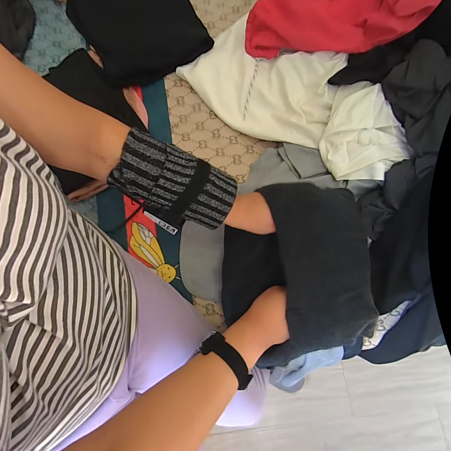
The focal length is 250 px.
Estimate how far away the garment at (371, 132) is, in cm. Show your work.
Edges: (373, 84), (372, 180)
Physical size ≈ 18.2 cm
Apparent size = √((373 − 372)² + (180 − 84)²) = 96 px
Distance = focal length × physical size ÷ apparent size = 250 × 18.2 ÷ 96 = 47.4 cm
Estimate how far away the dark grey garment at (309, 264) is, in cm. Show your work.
Edges: (283, 184), (283, 366)
Physical size ≈ 28.5 cm
Apparent size = 366 − 184 = 182 px
Distance = focal length × physical size ÷ apparent size = 250 × 28.5 ÷ 182 = 39.1 cm
